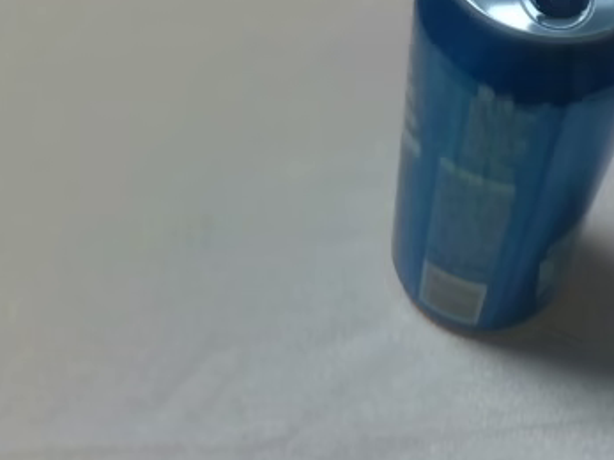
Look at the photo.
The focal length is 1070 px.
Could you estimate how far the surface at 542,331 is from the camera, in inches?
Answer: The surface at 542,331 sits about 15.5 in away.
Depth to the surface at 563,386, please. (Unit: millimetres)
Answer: It's 382 mm away.
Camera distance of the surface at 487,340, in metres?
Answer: That's 0.391 m.
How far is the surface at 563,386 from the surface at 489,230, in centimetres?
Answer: About 8.8 cm apart.
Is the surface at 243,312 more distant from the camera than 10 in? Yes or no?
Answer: Yes
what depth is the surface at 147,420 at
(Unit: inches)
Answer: The surface at 147,420 sits about 14.9 in away.
